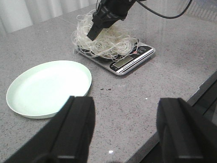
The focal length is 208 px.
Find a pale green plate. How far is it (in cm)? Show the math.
Position in the image: (47, 87)
Opposite edges: (12, 110), (83, 65)
Apparent size = sqrt((83 - 12)**2 + (110 - 65)**2) = 84 px
Physical size ~ 18.0 cm
Depth = focal length * physical size / apparent size = 208 * 18.0 / 84 = 44.6 cm
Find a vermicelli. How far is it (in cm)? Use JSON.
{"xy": [106, 42], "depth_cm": 51.6}
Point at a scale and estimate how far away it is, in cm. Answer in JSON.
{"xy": [131, 60], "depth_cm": 53.0}
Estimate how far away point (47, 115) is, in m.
0.398
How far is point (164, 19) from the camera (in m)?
0.777
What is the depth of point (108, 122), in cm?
40.2
